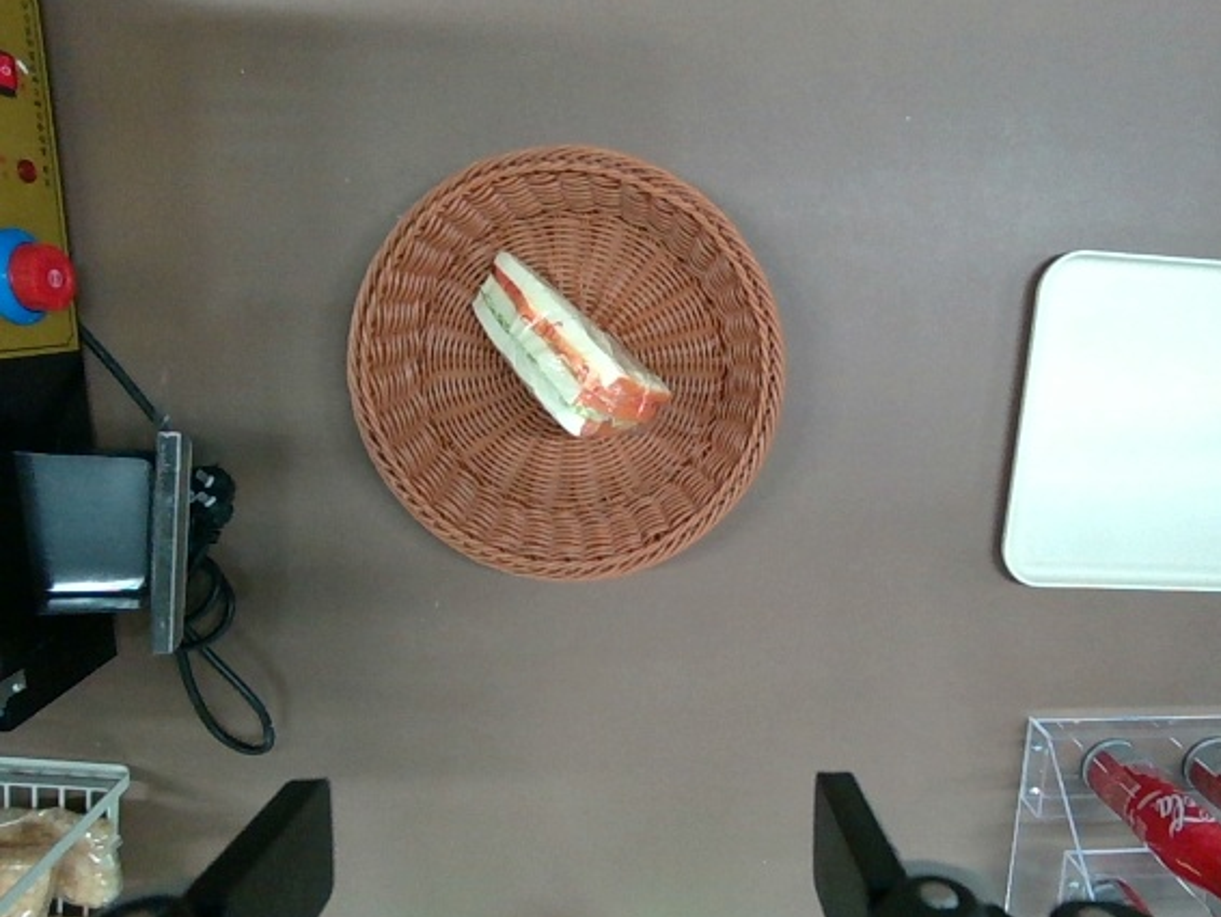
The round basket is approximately 29 cm in width.
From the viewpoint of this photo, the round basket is 59 cm away.
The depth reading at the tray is 67 cm.
